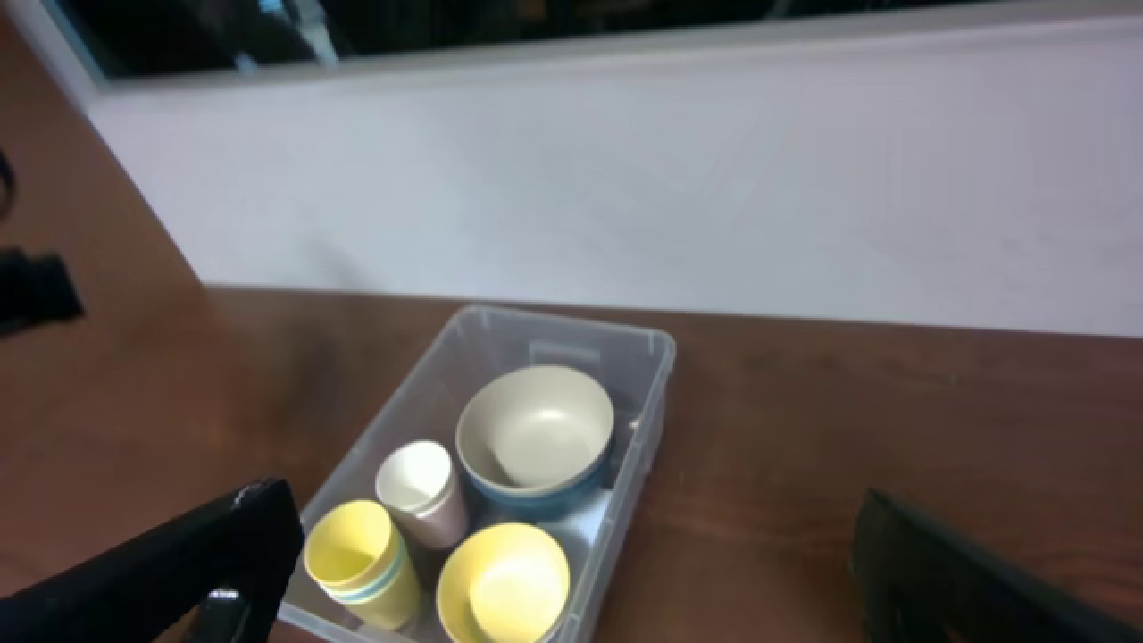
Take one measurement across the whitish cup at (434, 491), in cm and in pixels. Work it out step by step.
Actual span ≈ 6.7 cm
Opposite edges: (392, 513), (458, 480)
Span in pixels = sqrt((458 - 392)^2 + (513 - 480)^2) = 74 px
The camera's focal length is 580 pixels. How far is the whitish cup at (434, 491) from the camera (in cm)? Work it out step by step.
Distance = focal length * actual span / span in pixels = 580 * 6.7 / 74 = 52.5 cm
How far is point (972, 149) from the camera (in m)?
0.623
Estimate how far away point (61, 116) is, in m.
0.890
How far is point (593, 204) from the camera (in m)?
0.789
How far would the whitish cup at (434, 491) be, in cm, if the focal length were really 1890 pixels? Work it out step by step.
Distance = focal length * actual span / span in pixels = 1890 * 6.7 / 74 = 171.1 cm
